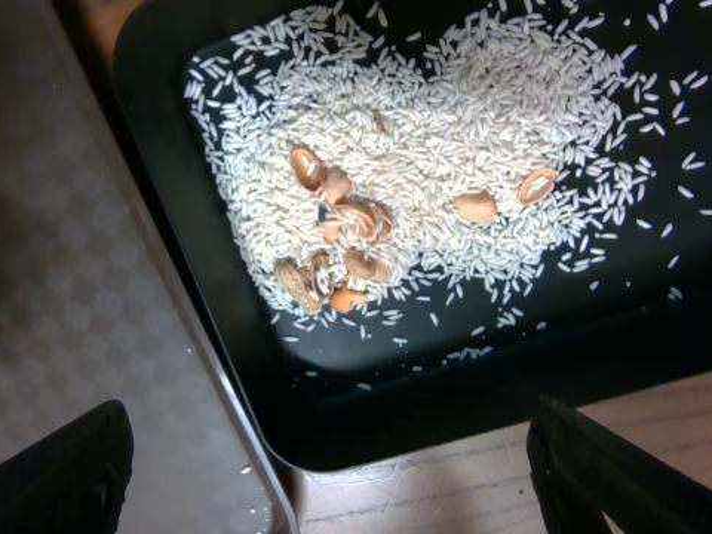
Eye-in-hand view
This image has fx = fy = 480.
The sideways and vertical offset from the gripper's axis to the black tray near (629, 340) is 13 cm right and 4 cm down.
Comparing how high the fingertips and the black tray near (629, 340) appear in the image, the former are lower.
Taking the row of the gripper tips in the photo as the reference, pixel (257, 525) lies below it.
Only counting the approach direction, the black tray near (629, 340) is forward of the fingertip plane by 10 cm.
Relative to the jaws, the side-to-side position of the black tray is 13 cm right.
